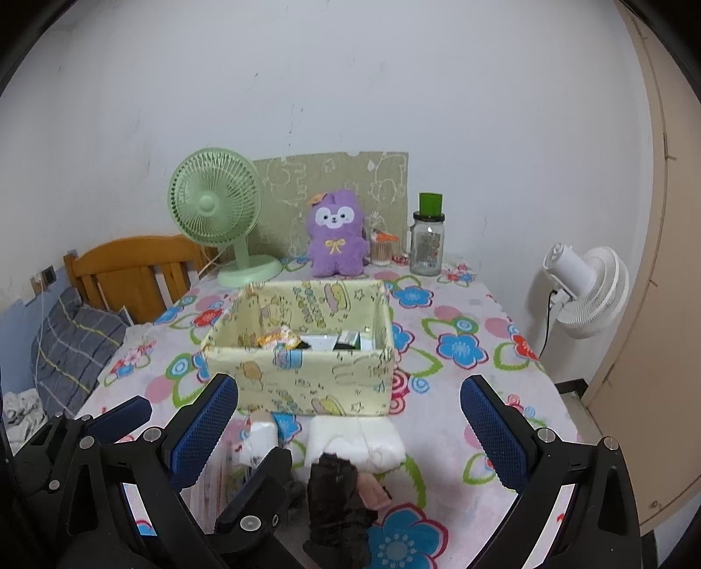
What's the z-distance of the spot at (x=548, y=194) from the camera? Roughly is fine.
=> 599mm or so.
Estimate the camera's range to the spot at (x=174, y=251). Roughly is fine.
=> 718mm, roughly.
Checking: how far is the spot at (x=501, y=446) from my camera right now? Roughly is fine.
=> 69mm, roughly.
distance the spot at (x=543, y=196) and the spot at (x=285, y=434)
Roughly is fine.
=> roughly 861mm
Of the spot at (x=328, y=323) and the spot at (x=543, y=196), which has the smaller depth?
=> Going with the spot at (x=328, y=323).
